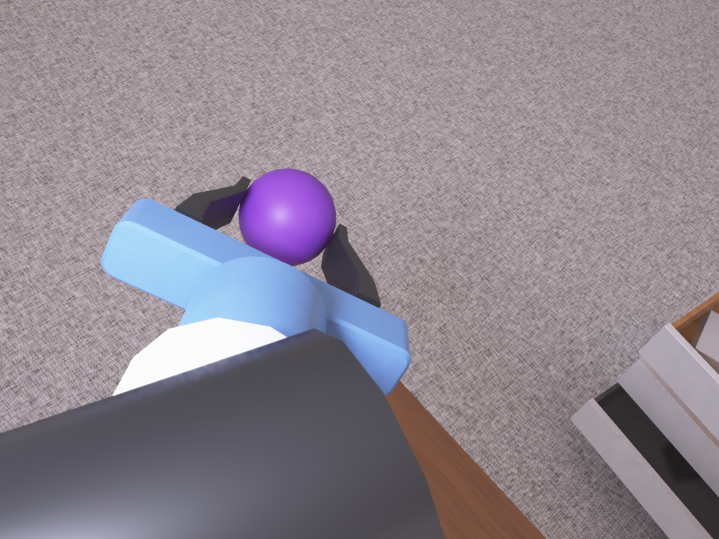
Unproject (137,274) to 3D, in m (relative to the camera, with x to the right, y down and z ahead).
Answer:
(-0.096, 0.002, 0.327)

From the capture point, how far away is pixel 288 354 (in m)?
0.204

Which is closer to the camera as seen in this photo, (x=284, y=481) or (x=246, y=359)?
(x=284, y=481)

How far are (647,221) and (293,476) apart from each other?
1.861 m

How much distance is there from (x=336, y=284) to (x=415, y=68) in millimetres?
1734

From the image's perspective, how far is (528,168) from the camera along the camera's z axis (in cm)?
191.1

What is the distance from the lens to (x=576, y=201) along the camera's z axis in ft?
6.155

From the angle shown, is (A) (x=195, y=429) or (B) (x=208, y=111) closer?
(A) (x=195, y=429)

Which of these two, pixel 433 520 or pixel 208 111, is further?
pixel 208 111

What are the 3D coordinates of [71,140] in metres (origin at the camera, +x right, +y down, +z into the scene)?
(-0.655, -0.293, 1.720)

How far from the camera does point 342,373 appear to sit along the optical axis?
19.4cm

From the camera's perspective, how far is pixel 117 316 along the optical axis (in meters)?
1.502

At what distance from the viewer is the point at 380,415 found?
185 millimetres

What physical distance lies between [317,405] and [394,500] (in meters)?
0.029

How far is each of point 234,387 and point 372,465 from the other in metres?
0.041

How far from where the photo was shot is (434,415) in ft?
4.912

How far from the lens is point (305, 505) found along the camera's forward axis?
17.0cm
